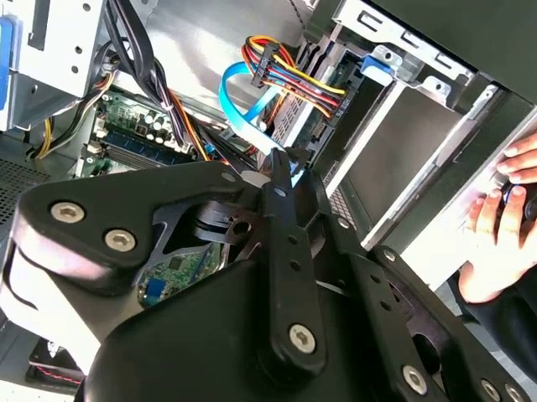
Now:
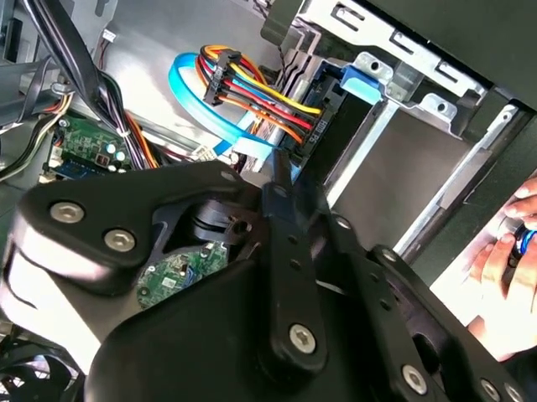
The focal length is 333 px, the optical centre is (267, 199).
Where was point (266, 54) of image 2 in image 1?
[285, 30]
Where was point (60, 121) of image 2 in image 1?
[103, 96]
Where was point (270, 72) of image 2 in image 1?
[291, 49]
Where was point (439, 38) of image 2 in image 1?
[438, 36]
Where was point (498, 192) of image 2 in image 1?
[480, 153]
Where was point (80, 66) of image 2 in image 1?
[144, 56]
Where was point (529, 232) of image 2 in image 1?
[514, 187]
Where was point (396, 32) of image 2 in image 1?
[406, 32]
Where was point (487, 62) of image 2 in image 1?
[474, 53]
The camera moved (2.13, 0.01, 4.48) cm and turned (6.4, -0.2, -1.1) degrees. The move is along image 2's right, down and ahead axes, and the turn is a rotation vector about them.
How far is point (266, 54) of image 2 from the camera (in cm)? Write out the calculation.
In image 1: (285, 30)
Lens distortion: small
Without the rotation = (285, 30) rotated by (-6.4, 0.2, 1.1) degrees = (288, 75)
Disparity in x = 288 − 266 = 22 px
Pixels from centre = 288 − 267 = 21 px
Depth = (focal length × move right − pixels from centre × move ahead) / disparity = (333 × 2.13 − 21 × 4.48) / 22 = (709.29 − 94.08) / 22 = 615.21 / 22 = 28.0 cm
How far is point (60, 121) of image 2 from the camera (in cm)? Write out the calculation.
In image 1: (103, 96)
Lens distortion: small
Without the rotation = (103, 96) rotated by (-6.4, 0.2, 1.1) degrees = (111, 133)
Disparity in x = 111 − 60 = 51 px
Pixels from centre = 111 − 267 = -156 px
Depth = (focal length × move right − pixels from centre × move ahead) / disparity = (333 × 2.13 − (-156) × 4.48) / 51 = (709.29 − (-698.88)) / 51 = 1408.17 / 51 = 27.6 cm
